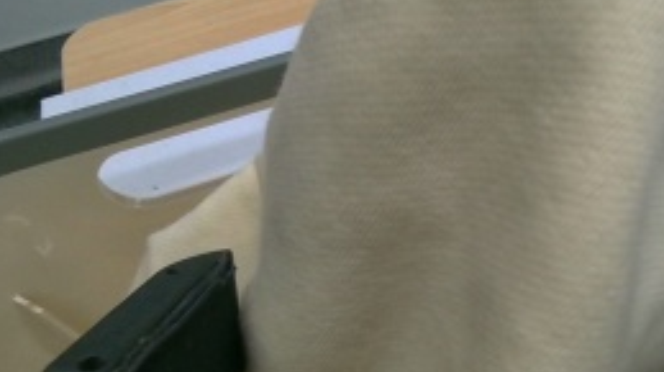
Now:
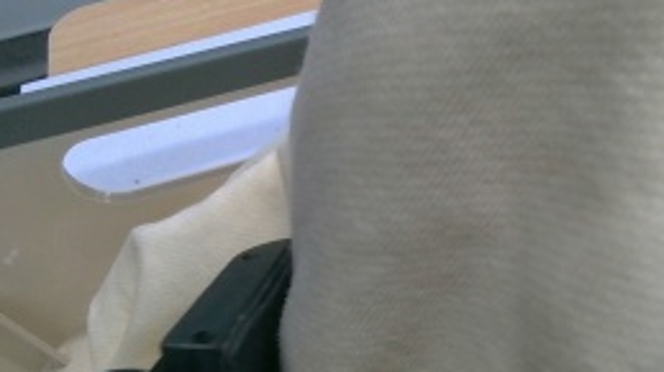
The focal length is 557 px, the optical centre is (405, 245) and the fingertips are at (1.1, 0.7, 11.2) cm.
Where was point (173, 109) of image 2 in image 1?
[189, 123]
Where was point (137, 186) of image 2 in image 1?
[158, 192]
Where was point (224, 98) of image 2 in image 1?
[233, 113]
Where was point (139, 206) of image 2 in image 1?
[164, 210]
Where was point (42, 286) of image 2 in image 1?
[79, 284]
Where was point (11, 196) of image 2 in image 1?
[53, 204]
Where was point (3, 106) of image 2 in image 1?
[35, 128]
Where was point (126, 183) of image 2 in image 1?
[149, 190]
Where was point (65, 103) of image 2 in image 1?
[92, 123]
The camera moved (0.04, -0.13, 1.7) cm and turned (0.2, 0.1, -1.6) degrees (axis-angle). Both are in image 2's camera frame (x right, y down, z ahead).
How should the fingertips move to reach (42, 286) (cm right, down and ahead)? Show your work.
Same point in image 1: (79, 284)
Lens distortion: small
Without the rotation = (79, 284) rotated by (-0.2, -0.1, 1.6) degrees = (77, 277)
Disparity in x = 77 - 42 = 35 px
Pixels from centre = 77 - 405 = -328 px
Depth = (focal length * move right - pixels from centre * move ahead) / disparity = (557 * 0.04 - (-328) * 1.7) / 35 = (22.28 - (-557.6)) / 35 = 579.88 / 35 = 16.6 cm
Right of the camera = (x - centre x) * depth / focal length = (42 - 405) * 16.6 / 557 = -10.8 cm
Down from the camera = (y - centre y) * depth / focal length = (286 - 245) * 16.6 / 557 = 1.2 cm
From the fingertips = (right, down, depth) - fingertips = (-10.8, 1.2, 16.6) - (1.1, 0.7, 11.2) = (-11.9, 0.5, 5.4) cm
Between the fingers? no
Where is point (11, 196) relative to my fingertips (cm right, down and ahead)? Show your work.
Same point in image 1: (53, 204)
Lens distortion: small
Without the rotation = (53, 204) rotated by (-0.2, -0.1, 1.6) degrees = (53, 196)
Disparity in x = 53 - 11 = 42 px
Pixels from centre = 53 - 405 = -352 px
Depth = (focal length * move right - pixels from centre * move ahead) / disparity = (557 * 0.04 - (-352) * 1.7) / 42 = (22.28 - (-598.4)) / 42 = 620.68 / 42 = 14.8 cm
Right of the camera = (x - centre x) * depth / focal length = (11 - 405) * 14.8 / 557 = -10.5 cm
Down from the camera = (y - centre y) * depth / focal length = (196 - 245) * 14.8 / 557 = -1.3 cm
From the fingertips = (right, down, depth) - fingertips = (-10.5, -1.3, 14.8) - (1.1, 0.7, 11.2) = (-11.6, -2.0, 3.6) cm
Between the fingers? no
